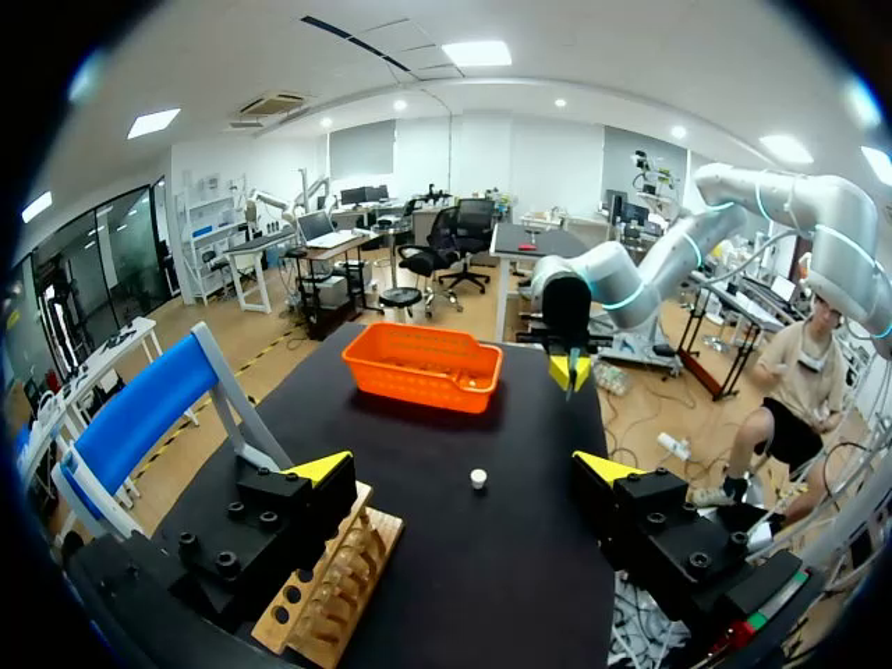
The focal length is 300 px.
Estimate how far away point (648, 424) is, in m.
1.494
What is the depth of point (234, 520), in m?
0.049
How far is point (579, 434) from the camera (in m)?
0.497
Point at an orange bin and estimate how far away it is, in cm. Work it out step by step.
Location: (432, 351)
Edges: (344, 350), (497, 378)
Size in the image = sqrt((497 - 344)^2 + (378 - 350)^2) = 156 px
Physical size: about 32.2 cm
Depth = focal length * physical size / size in the image = 300 * 32.2 / 156 = 61.9 cm
